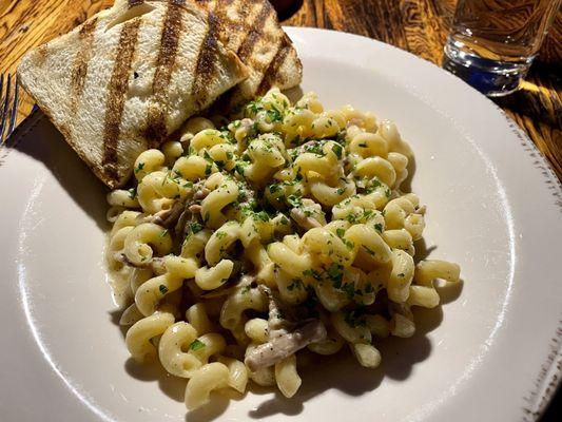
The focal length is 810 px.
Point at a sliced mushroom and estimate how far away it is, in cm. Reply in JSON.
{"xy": [285, 345], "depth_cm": 34.3}
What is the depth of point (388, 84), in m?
0.462
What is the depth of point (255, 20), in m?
0.468
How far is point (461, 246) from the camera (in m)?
0.385
